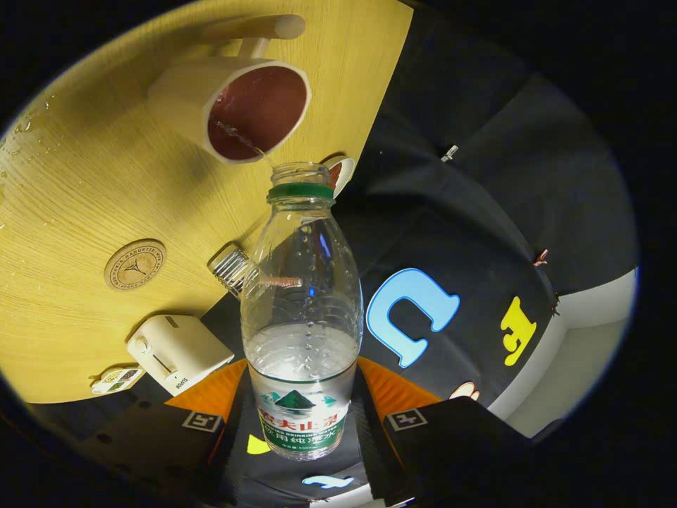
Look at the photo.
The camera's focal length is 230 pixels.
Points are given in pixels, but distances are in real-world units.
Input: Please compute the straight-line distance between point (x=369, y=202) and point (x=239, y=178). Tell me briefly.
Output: approx 0.546 meters
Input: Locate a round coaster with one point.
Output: (x=135, y=264)
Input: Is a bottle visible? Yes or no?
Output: Yes.
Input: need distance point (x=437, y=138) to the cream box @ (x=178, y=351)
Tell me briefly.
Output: Straight line: 1.092 meters.
